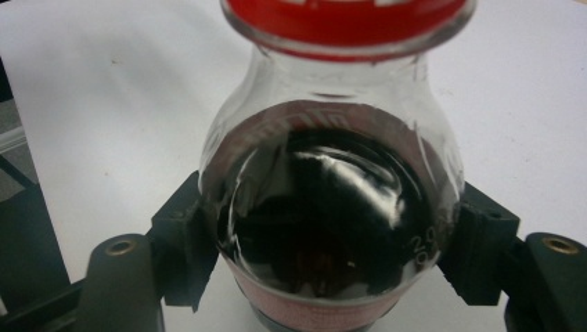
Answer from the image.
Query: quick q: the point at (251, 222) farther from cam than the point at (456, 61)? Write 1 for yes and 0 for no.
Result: 0
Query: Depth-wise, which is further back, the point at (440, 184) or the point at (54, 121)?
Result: the point at (54, 121)
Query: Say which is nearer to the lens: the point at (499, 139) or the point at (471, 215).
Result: the point at (471, 215)
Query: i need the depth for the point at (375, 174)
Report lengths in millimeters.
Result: 61 millimetres
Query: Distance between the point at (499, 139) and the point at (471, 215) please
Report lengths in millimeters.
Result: 168 millimetres
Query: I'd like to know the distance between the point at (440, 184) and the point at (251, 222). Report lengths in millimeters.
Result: 45 millimetres
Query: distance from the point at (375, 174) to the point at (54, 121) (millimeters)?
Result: 272 millimetres
